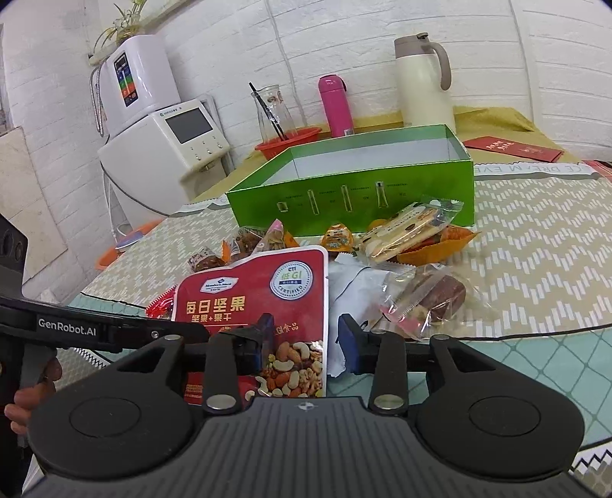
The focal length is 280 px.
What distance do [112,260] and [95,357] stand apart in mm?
650

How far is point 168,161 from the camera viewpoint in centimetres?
74.0

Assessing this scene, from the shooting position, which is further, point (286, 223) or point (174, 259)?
point (174, 259)

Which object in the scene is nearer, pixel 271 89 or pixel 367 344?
pixel 367 344

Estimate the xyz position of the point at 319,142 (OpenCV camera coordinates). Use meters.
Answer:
(0.022, -0.184, 0.470)

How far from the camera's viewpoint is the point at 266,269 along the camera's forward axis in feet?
0.650

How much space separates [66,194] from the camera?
782 mm

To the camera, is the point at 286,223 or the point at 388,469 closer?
the point at 388,469

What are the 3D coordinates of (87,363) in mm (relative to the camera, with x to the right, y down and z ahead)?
(-243, 126, 228)

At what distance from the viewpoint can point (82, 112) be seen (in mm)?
790

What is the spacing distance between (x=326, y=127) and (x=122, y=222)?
2.912 ft

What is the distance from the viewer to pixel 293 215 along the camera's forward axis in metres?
0.322

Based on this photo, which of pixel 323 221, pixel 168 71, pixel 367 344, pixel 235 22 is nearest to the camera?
pixel 367 344

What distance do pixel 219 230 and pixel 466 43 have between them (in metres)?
0.742

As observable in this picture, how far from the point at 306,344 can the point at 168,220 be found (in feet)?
1.808

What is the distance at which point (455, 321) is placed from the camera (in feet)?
0.560

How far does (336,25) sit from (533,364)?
0.827 metres

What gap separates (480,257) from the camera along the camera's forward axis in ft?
0.700

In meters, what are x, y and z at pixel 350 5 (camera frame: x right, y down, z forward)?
(0.115, -0.650, 0.549)

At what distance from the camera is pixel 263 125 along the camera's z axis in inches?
26.88

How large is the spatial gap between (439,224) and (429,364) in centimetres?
13.8

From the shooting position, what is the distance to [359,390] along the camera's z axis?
0.498 feet

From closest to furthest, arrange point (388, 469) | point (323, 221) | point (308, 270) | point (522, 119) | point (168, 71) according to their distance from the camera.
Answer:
point (388, 469)
point (308, 270)
point (323, 221)
point (522, 119)
point (168, 71)
